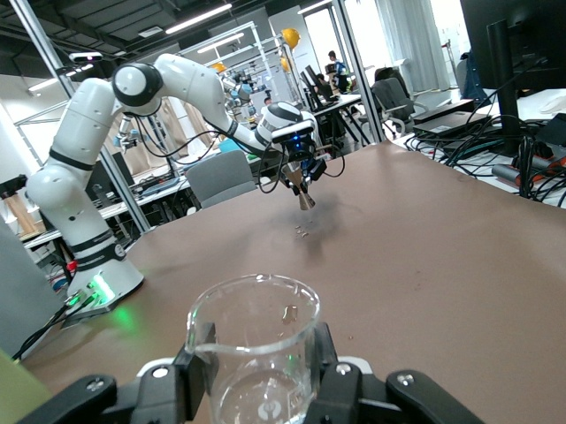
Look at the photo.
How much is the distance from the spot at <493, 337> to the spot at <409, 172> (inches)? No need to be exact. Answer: Approximately 27 in
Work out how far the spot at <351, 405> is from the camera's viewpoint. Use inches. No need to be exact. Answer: Approximately 4 in
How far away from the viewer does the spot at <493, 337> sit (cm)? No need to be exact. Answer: Approximately 41 cm
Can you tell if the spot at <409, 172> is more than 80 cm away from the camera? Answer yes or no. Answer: Yes
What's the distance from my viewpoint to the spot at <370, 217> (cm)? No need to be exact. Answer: Approximately 85 cm
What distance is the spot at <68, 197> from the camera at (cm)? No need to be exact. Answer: Approximately 82 cm
